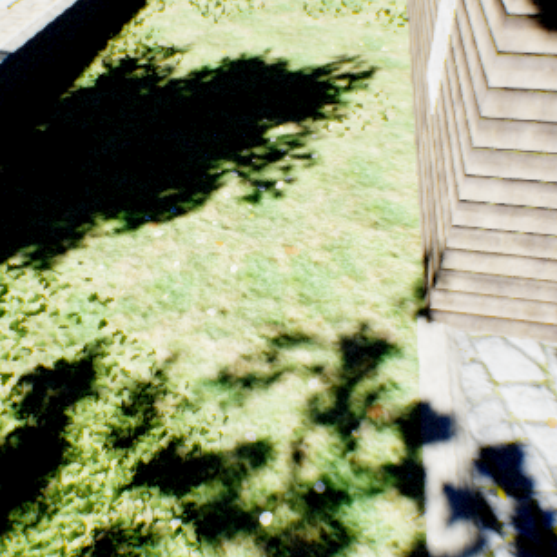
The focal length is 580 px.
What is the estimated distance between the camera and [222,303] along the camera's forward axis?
18.1ft

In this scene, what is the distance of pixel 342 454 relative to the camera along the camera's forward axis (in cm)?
450

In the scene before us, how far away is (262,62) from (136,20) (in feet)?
10.1

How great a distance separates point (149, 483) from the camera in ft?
14.0

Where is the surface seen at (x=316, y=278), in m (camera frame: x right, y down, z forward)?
(0.36, -0.02, 5.80)

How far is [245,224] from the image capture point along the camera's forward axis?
6375 millimetres

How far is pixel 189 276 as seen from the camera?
5773 millimetres

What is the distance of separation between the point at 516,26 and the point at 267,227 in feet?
11.1

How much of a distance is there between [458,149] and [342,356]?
1.96 metres

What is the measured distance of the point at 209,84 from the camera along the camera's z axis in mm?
8795

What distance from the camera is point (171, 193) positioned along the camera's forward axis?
6.75 metres

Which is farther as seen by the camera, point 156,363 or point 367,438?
point 156,363

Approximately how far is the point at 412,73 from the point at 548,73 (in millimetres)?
5393

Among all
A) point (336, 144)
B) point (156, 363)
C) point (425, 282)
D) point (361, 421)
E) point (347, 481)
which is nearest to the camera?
point (347, 481)

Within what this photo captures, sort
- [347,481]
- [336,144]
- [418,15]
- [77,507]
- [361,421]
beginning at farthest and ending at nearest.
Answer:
[418,15] → [336,144] → [361,421] → [347,481] → [77,507]

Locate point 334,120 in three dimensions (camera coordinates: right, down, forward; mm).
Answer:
(765, -2216, 7963)

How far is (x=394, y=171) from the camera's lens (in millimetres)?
7140

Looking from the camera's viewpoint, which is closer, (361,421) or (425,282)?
(361,421)

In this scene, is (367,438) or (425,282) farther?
(425,282)

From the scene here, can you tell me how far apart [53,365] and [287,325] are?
2.08 metres

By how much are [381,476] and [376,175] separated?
3.81 meters

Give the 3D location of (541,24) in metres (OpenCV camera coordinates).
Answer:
(1.56, -1.52, 3.44)

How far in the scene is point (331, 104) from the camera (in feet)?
27.3
